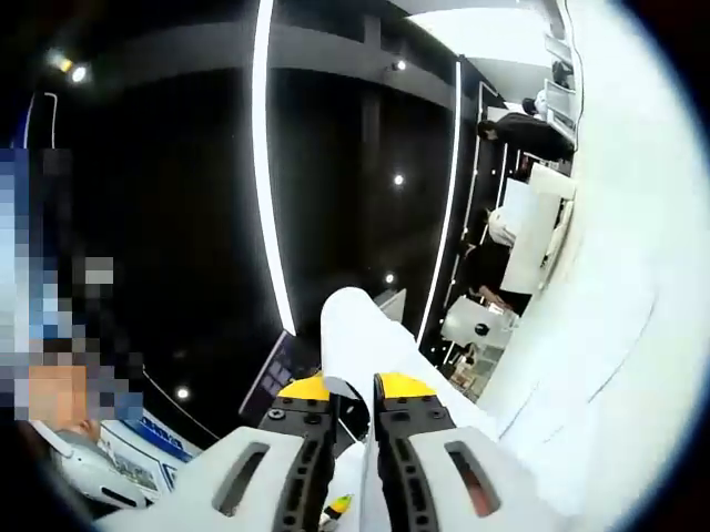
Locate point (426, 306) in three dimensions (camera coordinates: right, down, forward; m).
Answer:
(1.616, 0.852, 5.096)

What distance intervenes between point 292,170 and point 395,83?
1.824 meters

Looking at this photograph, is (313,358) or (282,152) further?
(282,152)

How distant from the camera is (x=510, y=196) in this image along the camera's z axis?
0.812m

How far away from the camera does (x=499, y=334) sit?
142.7cm

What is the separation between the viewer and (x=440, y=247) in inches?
176.29

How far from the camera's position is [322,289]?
2.952 metres

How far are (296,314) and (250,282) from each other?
2.602 feet

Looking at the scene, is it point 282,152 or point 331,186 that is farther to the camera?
point 331,186

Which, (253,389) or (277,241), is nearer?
(253,389)

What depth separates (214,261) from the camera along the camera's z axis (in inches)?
74.99

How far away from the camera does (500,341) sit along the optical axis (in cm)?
136.1

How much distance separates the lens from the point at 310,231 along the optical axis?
250.7 cm

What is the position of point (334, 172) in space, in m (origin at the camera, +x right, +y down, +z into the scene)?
(-0.227, -1.055, 2.390)

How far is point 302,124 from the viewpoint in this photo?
1.902 m

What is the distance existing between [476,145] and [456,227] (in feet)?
6.519

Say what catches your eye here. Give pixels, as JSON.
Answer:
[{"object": "paper", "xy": [357, 327]}, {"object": "white table", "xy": [621, 288]}]

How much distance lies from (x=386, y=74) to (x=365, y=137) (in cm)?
95.3
